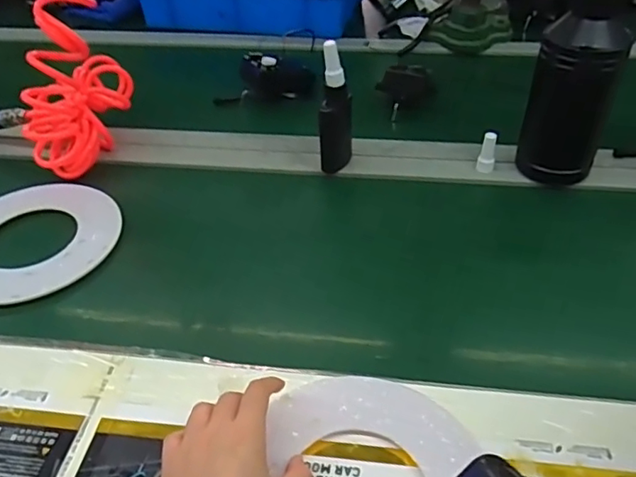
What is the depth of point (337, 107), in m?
0.668
